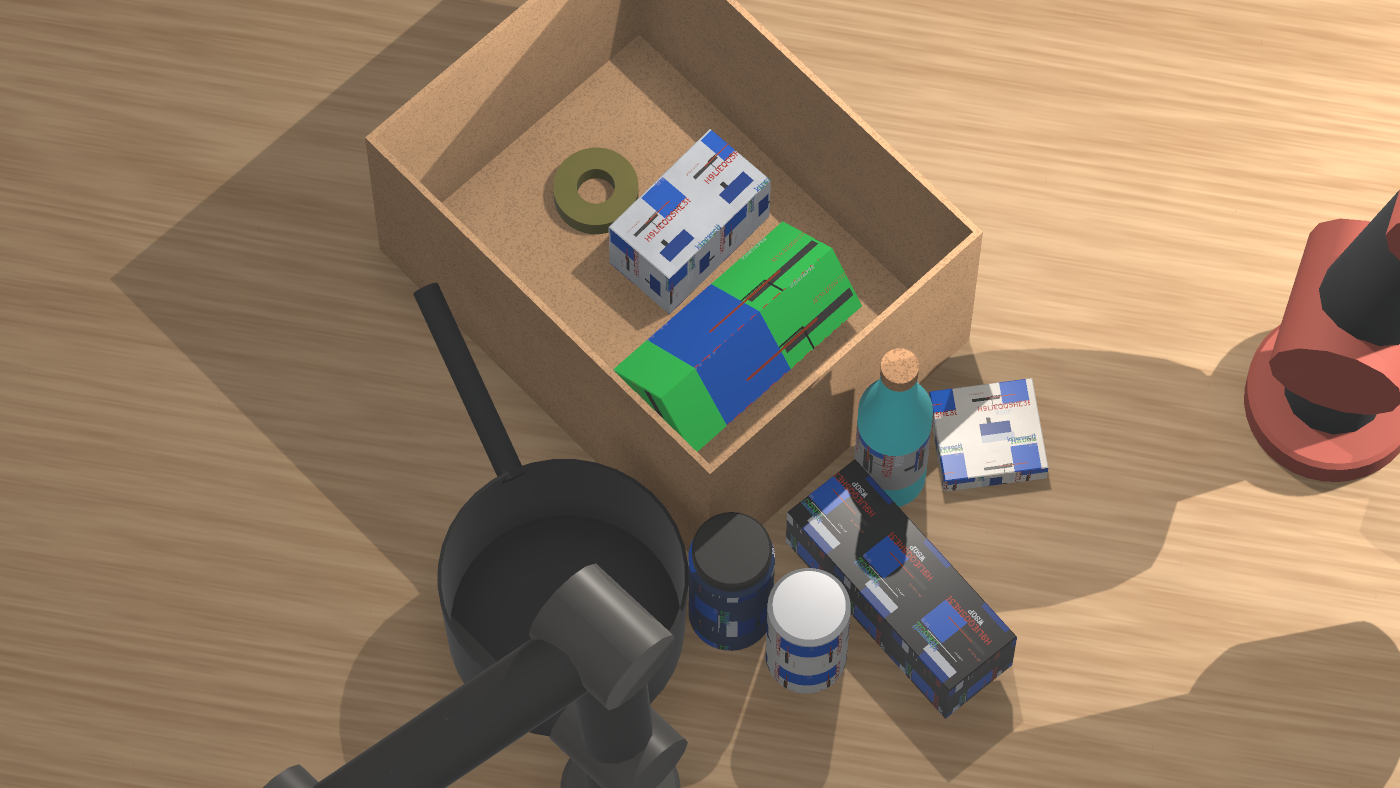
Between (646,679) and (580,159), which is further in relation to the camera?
(580,159)

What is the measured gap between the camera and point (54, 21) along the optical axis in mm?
4503

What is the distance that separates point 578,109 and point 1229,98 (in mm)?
553

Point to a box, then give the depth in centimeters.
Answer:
(741,334), 429.2 centimeters

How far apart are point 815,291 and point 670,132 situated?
0.229 m

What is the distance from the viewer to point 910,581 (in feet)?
13.898

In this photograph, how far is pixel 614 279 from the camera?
440.9 centimetres

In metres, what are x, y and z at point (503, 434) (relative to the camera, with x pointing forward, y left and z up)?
(4.231, 0.158, -0.033)

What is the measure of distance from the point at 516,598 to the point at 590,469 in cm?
14.0

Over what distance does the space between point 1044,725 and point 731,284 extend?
17.49 inches

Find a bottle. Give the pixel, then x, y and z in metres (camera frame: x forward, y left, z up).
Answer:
(895,428), at (4.192, -0.156, -0.027)

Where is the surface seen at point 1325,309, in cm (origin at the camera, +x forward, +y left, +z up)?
(415.0, -49.3, 6.7)

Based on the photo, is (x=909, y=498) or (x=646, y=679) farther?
(x=909, y=498)

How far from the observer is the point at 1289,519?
4.331 metres

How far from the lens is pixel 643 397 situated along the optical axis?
4.301 metres

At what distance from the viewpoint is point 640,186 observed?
14.572 ft

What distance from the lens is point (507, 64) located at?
431.8 cm

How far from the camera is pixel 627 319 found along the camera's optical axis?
4395mm
